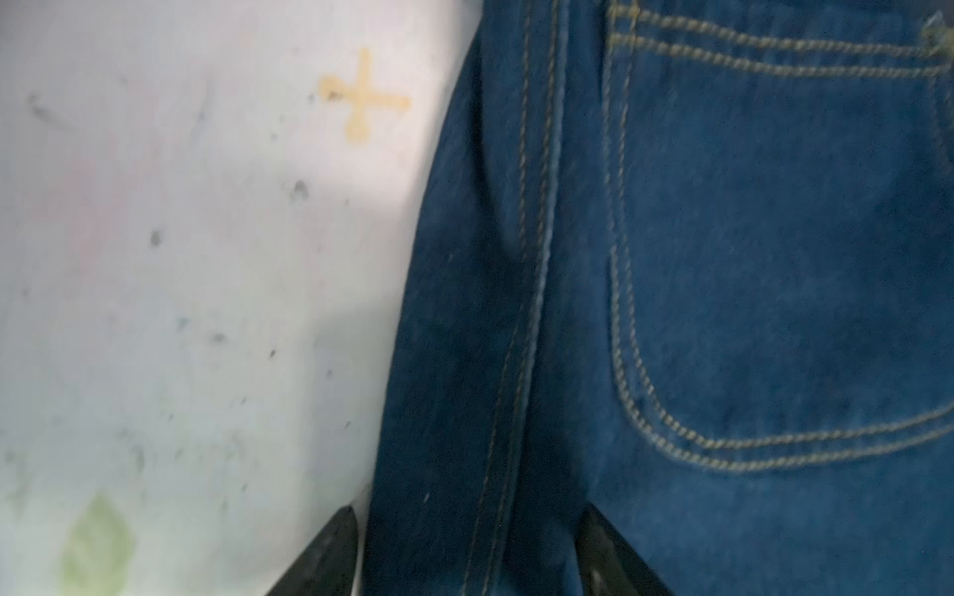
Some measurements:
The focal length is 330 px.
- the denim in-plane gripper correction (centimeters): right by 6.0 / up by 3.9
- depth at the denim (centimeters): 9.4
